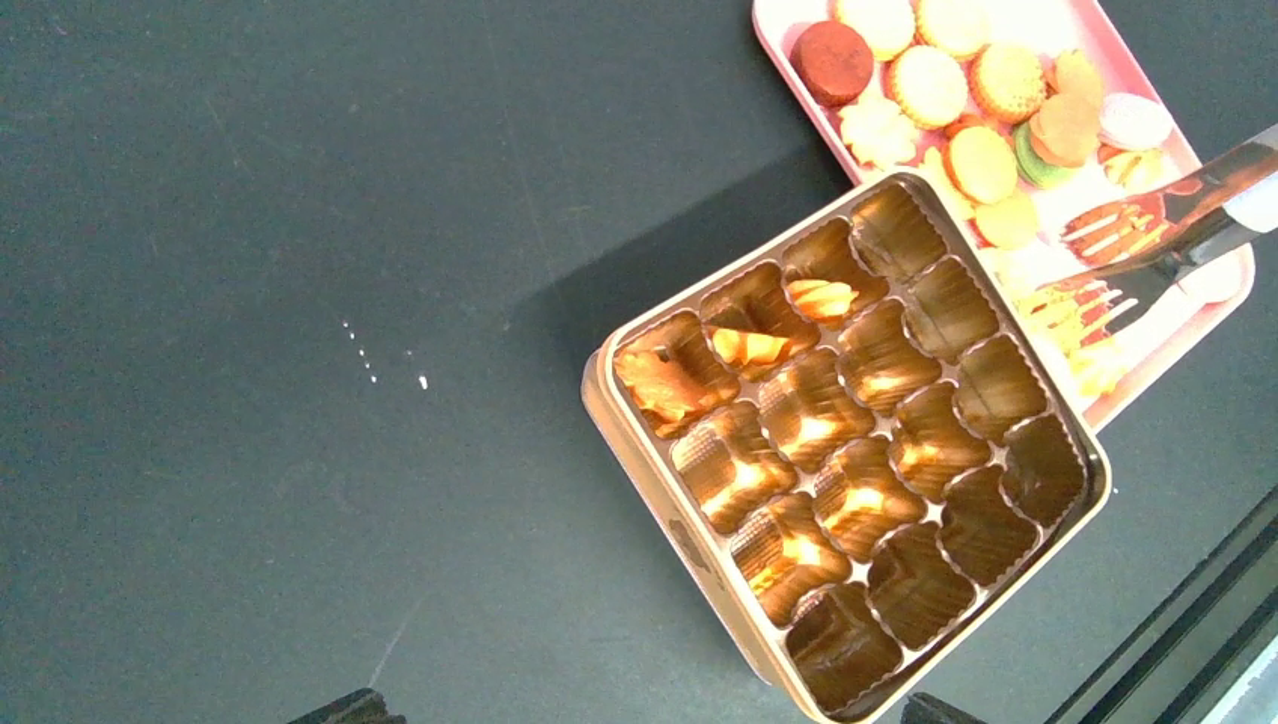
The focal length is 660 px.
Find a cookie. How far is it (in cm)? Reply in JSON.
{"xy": [924, 74], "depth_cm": 36.0}
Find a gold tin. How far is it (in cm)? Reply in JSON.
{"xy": [858, 451], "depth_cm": 29.8}
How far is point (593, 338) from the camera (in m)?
0.305
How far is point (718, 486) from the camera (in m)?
0.293
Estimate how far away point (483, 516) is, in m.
0.281
